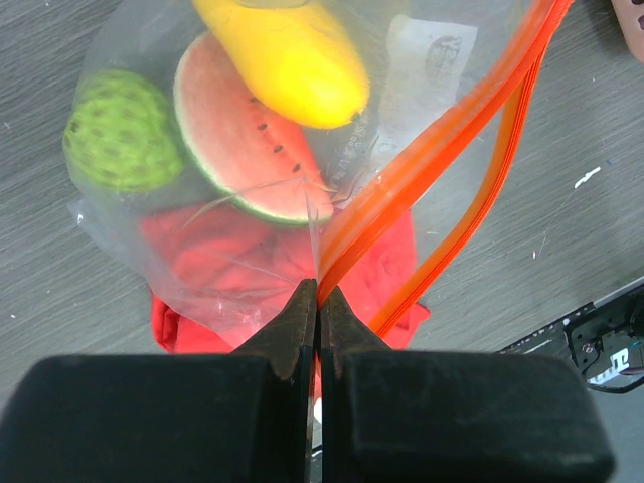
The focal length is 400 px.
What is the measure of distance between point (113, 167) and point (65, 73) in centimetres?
8.3

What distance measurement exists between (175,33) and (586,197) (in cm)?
40.6

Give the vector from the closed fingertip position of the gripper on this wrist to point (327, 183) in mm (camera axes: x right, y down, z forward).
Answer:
(6, -62, 149)

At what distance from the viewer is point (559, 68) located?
1.141ft

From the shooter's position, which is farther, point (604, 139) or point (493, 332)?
point (493, 332)

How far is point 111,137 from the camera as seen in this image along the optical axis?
0.253 m

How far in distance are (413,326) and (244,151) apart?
0.237 m

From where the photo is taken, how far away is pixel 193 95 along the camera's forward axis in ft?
0.859

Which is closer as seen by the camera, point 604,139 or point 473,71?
point 473,71

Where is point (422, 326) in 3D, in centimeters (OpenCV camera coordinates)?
(10.4, 8.7, 41.3)

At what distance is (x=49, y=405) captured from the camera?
0.032 metres

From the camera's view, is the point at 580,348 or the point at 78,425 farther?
the point at 580,348

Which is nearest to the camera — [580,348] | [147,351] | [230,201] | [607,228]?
[230,201]

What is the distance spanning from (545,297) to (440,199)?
0.184 metres

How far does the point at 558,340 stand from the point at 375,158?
338 mm

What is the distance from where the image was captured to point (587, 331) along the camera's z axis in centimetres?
45.8

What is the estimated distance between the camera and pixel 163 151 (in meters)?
0.265

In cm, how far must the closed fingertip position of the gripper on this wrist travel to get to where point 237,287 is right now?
15.7

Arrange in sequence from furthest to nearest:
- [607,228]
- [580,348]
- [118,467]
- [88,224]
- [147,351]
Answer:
[580,348], [607,228], [147,351], [88,224], [118,467]

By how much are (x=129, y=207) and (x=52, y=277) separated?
0.103 meters

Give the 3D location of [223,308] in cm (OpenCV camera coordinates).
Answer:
(-7.3, 4.8, 29.1)

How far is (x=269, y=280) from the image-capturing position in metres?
0.294

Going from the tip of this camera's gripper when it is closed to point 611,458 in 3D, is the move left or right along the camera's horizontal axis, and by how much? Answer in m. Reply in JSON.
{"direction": "right", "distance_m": 0.024}

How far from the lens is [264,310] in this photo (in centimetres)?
28.9

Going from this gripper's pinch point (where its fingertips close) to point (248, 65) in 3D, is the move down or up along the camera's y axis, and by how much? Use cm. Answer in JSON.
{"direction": "up", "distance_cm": 12.7}

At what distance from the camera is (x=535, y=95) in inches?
13.85

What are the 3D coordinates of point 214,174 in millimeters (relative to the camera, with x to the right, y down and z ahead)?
(-75, -48, 277)
